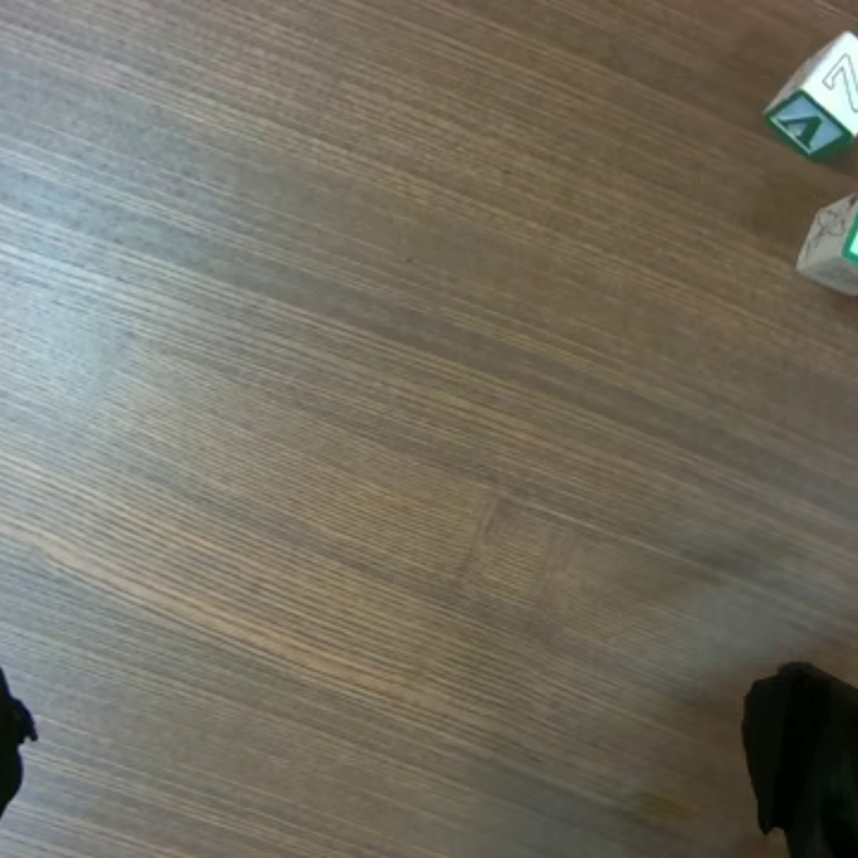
The distance from the gripper fingertips to the pale cube at <830, 98> is what? -> 318 millimeters.
